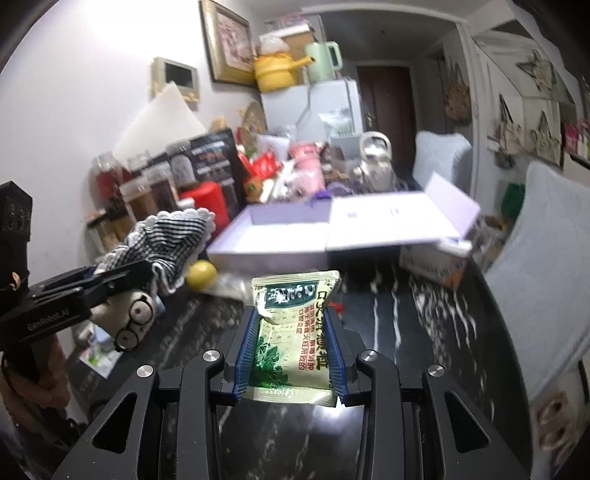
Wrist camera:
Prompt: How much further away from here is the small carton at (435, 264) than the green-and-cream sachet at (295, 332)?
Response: By about 194 mm.

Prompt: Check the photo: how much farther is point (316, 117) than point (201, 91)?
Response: About 338 mm further away.

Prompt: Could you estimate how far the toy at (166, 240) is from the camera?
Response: 171 mm or so.

